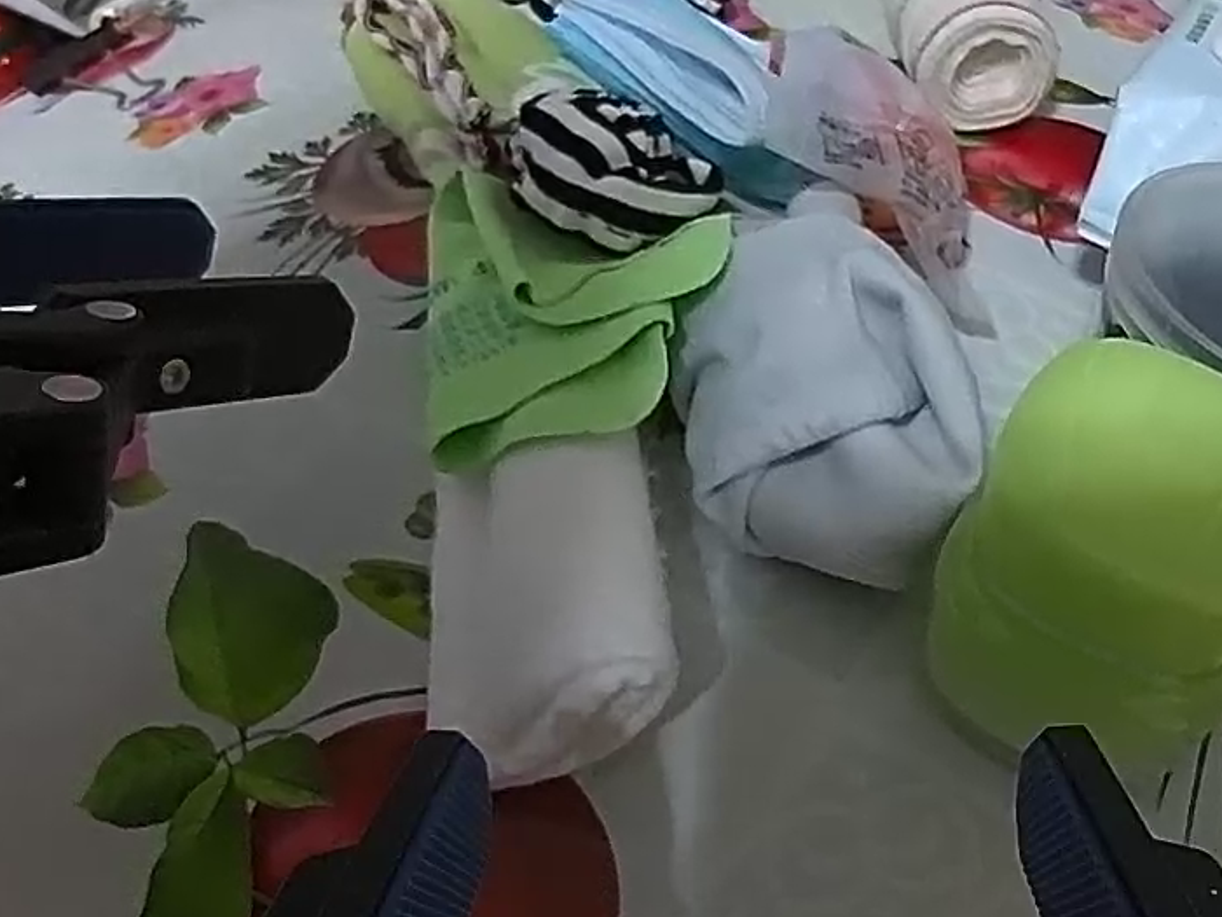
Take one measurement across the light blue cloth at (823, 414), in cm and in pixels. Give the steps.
Physical size ≈ 6.0 cm
Endpoints: (740, 551), (912, 269)
Apparent size = √((912 − 740)² + (551 − 269)²) = 330 px
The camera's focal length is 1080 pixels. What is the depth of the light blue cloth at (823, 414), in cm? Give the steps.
Distance from the camera = focal length × physical size / apparent size = 1080 × 6.0 / 330 = 19.6 cm
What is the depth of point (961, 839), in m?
0.171
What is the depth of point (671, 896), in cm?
16.4
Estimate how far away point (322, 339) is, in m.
0.161
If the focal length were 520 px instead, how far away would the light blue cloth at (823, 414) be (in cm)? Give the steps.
Distance from the camera = focal length × physical size / apparent size = 520 × 6.0 / 330 = 9.5 cm
